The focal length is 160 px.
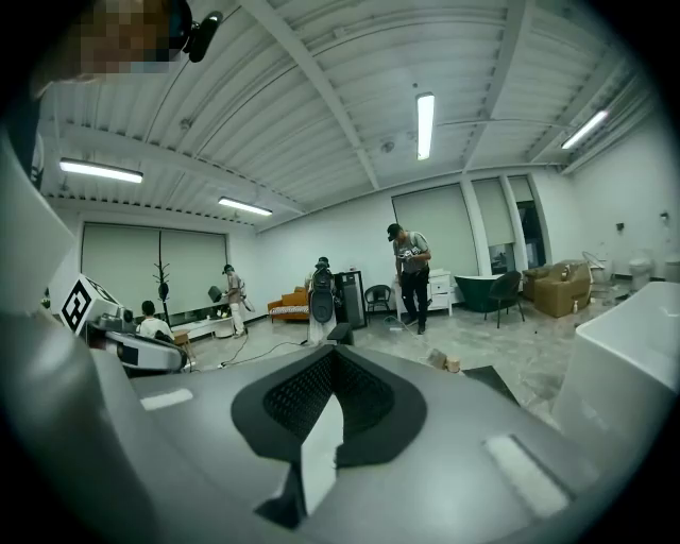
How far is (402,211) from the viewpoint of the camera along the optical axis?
3292 millimetres

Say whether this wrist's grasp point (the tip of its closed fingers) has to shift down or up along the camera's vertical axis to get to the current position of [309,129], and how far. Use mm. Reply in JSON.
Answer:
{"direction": "up", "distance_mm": 1820}

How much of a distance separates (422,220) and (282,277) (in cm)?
388.2

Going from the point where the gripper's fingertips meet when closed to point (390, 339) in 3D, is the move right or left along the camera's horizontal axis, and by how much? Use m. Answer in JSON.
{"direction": "right", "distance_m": 0.736}

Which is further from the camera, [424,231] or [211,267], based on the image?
[211,267]

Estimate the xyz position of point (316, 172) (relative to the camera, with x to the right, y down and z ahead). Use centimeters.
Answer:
(-41.3, -175.6, 261.5)

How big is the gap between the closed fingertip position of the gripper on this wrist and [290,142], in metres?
2.524

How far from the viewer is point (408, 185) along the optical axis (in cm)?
314.1

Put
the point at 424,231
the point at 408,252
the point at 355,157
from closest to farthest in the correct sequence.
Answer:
1. the point at 408,252
2. the point at 355,157
3. the point at 424,231

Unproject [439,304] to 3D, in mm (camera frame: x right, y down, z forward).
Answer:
(1774, 605, 2547)

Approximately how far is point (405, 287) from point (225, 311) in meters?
4.140

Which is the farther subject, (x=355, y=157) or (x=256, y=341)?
(x=256, y=341)

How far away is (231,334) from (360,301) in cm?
289.2

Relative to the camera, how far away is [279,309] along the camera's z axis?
3.860 metres

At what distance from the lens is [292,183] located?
2804 mm

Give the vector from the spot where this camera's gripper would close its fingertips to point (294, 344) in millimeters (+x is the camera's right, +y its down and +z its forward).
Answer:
(-723, 1178, 2357)

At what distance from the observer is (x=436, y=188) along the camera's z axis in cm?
297.8

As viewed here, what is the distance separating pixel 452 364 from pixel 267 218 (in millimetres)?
5005

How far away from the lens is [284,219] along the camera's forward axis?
13.828 ft

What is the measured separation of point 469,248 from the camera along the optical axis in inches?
109.73

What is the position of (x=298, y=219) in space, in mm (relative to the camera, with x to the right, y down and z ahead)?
(-1119, -1389, 4198)

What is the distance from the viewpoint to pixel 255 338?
2884mm

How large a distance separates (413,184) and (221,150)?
140.23 inches

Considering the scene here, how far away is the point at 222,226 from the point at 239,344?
10.169ft

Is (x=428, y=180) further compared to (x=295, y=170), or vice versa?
(x=428, y=180)

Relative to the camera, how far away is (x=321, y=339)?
2198 millimetres

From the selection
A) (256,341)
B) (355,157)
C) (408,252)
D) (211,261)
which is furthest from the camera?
(211,261)
